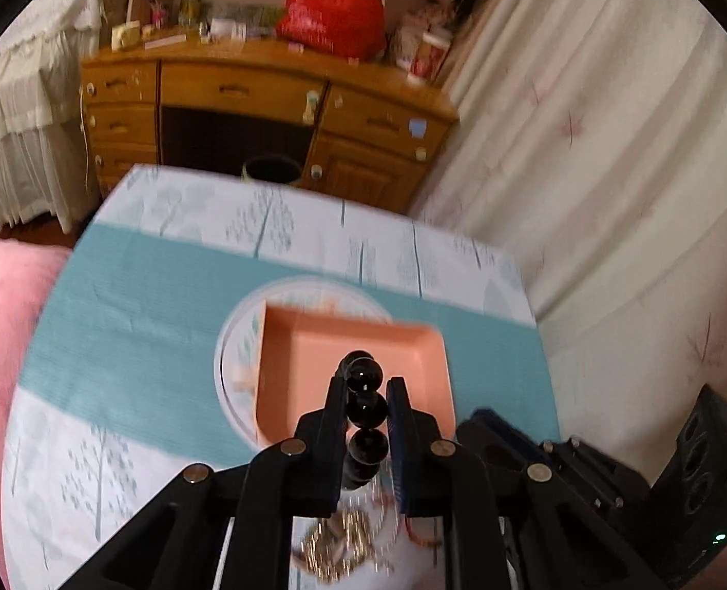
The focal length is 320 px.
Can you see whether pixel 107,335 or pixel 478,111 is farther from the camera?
Pixel 478,111 sits farther back.
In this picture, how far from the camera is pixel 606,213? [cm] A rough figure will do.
About 34 centimetres.
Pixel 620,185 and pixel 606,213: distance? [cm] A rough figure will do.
Looks like 5 centimetres.
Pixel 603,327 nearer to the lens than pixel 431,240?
Yes.
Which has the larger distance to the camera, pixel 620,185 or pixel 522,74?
It would be pixel 522,74.
